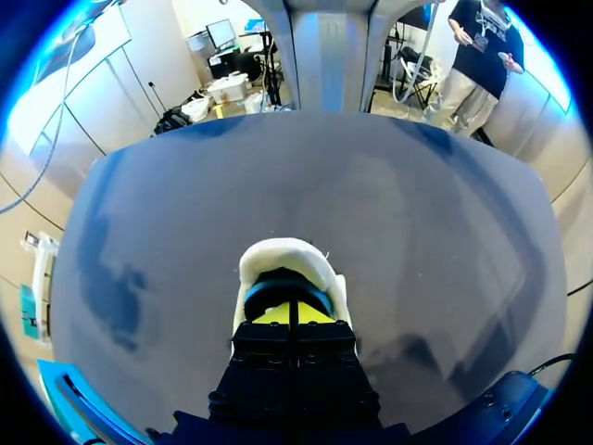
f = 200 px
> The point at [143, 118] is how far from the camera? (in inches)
Maybe 53.7 inches.
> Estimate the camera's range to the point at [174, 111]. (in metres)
It's about 1.580 metres away.
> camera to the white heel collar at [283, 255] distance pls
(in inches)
Its depth is about 3.6 inches.
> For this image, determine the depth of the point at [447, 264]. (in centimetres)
18.6 centimetres from the camera.
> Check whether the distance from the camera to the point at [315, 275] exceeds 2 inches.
yes
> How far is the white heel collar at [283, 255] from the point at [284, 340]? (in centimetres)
About 4.0 centimetres, straight-line.
